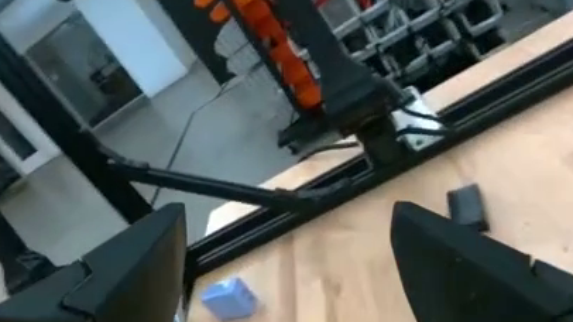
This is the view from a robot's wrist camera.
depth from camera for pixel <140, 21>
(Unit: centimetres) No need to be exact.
Its depth is about 507cm.
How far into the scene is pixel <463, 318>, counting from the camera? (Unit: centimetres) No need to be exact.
I'd say 8cm.
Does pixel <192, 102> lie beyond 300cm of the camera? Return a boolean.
true
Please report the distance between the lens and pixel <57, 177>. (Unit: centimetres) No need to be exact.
Maybe 496cm.
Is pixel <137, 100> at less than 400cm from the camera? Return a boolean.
false
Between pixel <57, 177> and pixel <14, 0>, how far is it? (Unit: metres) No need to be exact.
Roughly 2.03m in a straight line.
